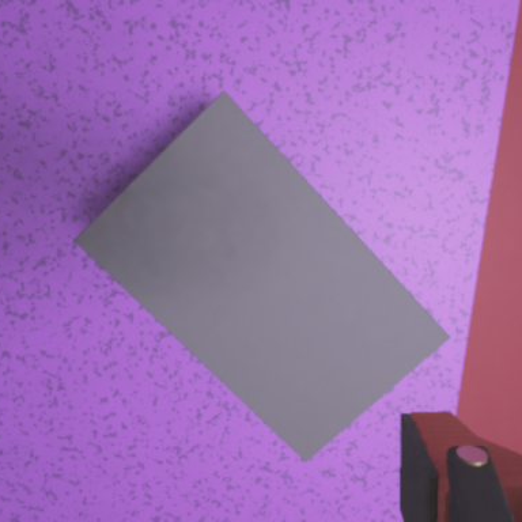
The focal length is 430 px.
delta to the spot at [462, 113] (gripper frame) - Right: 16.8cm, up: 13.3cm, forward: 32.4cm.
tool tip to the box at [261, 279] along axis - 23.0cm.
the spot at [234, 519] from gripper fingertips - 43.5cm.
